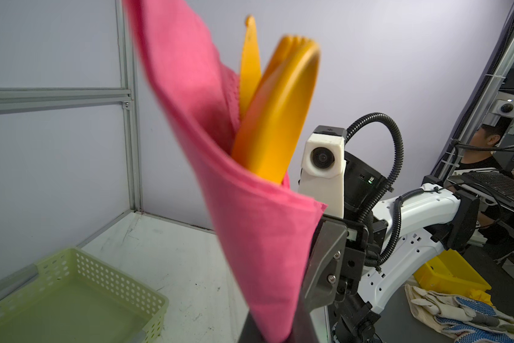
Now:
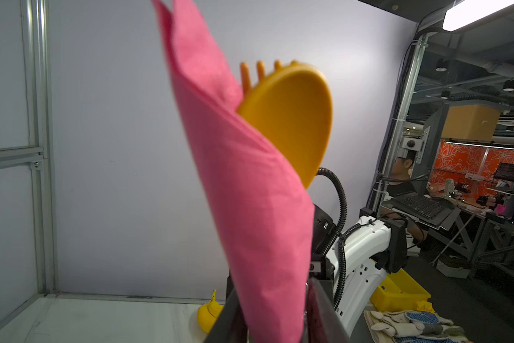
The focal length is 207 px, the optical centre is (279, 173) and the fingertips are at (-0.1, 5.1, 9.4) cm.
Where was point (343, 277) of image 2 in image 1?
[395, 236]
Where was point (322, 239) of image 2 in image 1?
[368, 192]
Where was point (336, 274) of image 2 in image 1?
[388, 230]
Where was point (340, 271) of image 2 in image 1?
[394, 229]
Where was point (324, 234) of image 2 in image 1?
[370, 188]
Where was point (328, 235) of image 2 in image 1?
[375, 189]
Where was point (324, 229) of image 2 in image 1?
[369, 184]
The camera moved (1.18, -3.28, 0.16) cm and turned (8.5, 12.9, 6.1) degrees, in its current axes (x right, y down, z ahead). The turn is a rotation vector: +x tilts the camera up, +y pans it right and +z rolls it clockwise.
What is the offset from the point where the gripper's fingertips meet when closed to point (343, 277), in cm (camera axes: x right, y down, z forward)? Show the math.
In image 1: (395, 236)
Lens distortion: small, but non-square pixels can throw off triangulation
Estimated depth: about 32.2 cm
Right of the camera: about 9.9 cm
Down from the camera: about 15.2 cm
From the fingertips = (right, down, depth) - fingertips = (9.9, 15.2, 32.2) - (-0.1, 5.1, 9.4) = (10.0, 10.1, 22.8) cm
If I closed now, would that point be between the fingertips? no
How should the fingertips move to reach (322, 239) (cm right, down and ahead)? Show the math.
In image 1: (368, 192)
Lens distortion: small, but non-square pixels can throw off triangulation
Estimated depth: about 28.3 cm
Right of the camera: about 5.9 cm
Down from the camera: about 8.4 cm
From the fingertips = (right, down, depth) - fingertips = (5.9, 8.4, 28.3) - (-0.1, 5.1, 9.4) = (6.0, 3.3, 18.9) cm
If I closed now, would that point be between the fingertips? no
